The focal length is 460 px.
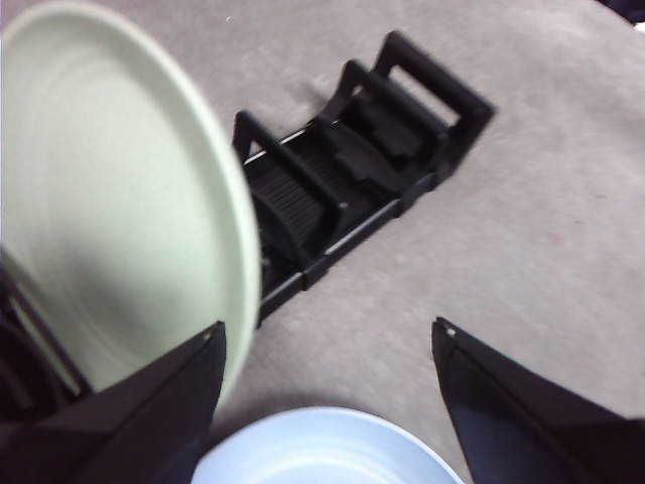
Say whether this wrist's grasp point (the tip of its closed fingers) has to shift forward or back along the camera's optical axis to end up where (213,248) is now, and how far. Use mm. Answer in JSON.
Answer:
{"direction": "forward", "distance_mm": 71}

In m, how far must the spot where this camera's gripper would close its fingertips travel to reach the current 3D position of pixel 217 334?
0.032

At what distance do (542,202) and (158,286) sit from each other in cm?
36.5

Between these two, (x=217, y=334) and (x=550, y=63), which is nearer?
(x=217, y=334)

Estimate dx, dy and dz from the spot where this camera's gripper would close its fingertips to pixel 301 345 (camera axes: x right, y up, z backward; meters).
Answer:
(-0.020, -0.045, -0.186)

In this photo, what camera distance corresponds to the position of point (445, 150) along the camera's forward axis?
406 mm

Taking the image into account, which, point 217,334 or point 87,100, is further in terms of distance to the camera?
point 87,100

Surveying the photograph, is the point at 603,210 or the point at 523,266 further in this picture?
the point at 603,210

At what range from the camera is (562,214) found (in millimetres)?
440

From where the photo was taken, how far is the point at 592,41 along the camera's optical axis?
0.632m

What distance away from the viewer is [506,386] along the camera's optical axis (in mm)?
91

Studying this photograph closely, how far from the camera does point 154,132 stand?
8.21 inches

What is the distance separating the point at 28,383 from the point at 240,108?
0.279 metres

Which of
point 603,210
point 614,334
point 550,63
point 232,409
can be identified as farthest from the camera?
point 550,63

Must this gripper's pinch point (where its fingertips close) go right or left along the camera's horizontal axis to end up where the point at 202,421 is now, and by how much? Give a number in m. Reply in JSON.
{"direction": "left", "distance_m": 0.031}

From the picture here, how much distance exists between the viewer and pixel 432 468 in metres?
0.272

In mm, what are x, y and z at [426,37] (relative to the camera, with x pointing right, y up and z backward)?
(116, 246, -551)

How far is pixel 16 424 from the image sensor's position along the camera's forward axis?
24.0 centimetres

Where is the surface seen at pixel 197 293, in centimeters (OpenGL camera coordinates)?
(-6.4, -2.5, -21.9)

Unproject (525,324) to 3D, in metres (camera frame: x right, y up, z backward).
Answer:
(0.155, -0.065, -0.365)

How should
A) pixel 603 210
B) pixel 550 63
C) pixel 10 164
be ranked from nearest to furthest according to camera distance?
1. pixel 10 164
2. pixel 603 210
3. pixel 550 63

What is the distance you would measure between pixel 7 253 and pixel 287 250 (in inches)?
6.49

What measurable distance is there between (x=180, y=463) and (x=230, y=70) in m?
0.417

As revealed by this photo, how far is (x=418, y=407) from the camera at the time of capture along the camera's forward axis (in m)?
0.312

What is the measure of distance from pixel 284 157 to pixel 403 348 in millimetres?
160

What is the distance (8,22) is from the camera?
0.422 meters

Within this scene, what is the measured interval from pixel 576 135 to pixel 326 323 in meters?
0.375
